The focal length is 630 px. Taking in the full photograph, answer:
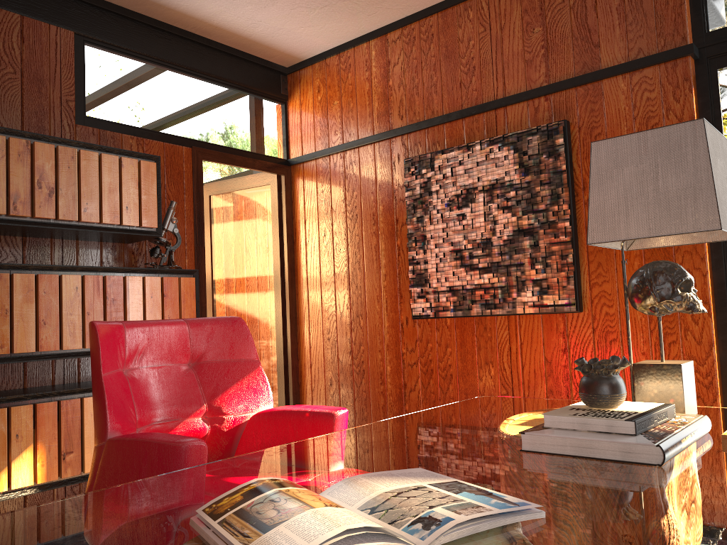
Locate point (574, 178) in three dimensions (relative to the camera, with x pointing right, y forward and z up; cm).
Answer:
(96, 286, 43)

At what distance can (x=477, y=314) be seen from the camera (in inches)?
122

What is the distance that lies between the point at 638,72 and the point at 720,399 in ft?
4.57

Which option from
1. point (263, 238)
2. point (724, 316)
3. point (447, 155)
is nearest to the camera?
point (724, 316)

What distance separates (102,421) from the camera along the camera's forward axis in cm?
171

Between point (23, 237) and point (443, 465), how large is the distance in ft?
7.73

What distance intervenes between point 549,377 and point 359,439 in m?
1.64

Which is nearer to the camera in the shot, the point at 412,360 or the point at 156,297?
the point at 156,297

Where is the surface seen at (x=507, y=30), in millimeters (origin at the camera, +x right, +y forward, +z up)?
(707, 3097, 1193)

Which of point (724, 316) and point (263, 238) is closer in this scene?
point (724, 316)

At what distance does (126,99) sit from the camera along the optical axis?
10.7 feet

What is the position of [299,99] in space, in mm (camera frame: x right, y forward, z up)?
(-408, 4045, 1111)

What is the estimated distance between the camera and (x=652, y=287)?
1.63 m

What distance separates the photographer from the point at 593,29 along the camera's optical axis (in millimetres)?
2817

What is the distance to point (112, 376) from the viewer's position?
1829mm

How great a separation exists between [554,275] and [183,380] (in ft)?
5.48

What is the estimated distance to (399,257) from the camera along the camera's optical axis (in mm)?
3491

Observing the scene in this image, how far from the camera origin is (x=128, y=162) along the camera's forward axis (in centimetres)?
287

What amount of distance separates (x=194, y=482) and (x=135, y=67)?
2743mm

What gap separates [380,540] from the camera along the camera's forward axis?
77cm

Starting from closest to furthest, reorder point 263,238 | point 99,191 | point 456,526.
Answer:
point 456,526
point 99,191
point 263,238

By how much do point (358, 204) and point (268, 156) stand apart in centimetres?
71
